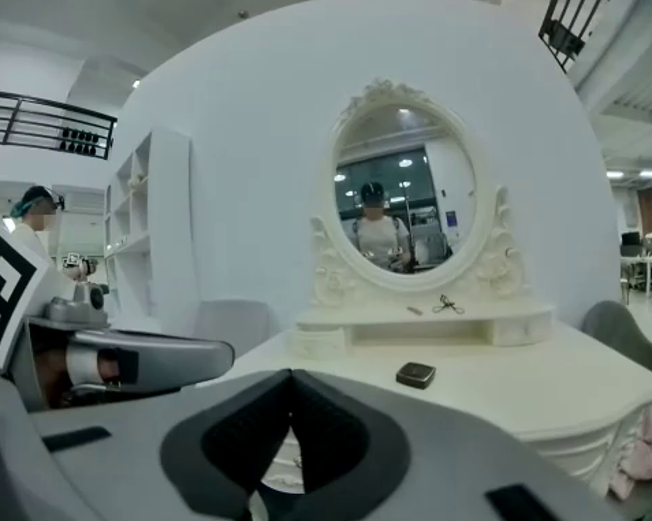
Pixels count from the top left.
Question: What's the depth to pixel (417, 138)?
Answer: About 21.3in.

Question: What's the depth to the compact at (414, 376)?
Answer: About 13.5in.

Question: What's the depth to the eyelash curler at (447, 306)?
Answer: About 18.5in.

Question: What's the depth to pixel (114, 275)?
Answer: About 33.1in.

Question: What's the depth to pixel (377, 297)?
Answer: About 22.1in.

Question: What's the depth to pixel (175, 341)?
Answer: About 4.0in.

